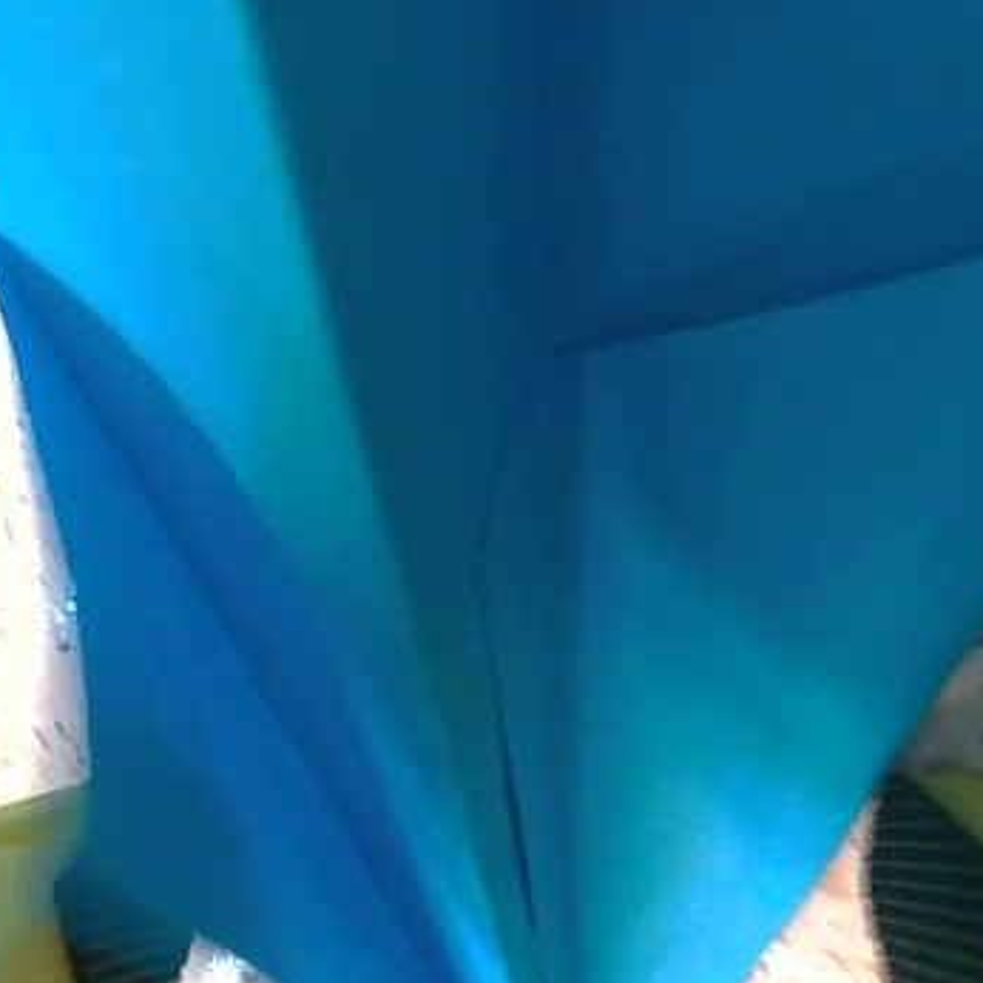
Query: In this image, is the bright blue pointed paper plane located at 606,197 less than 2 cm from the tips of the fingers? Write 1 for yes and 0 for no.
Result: 0
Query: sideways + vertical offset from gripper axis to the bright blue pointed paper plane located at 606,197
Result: 0.6 cm to the right / 4.9 cm up
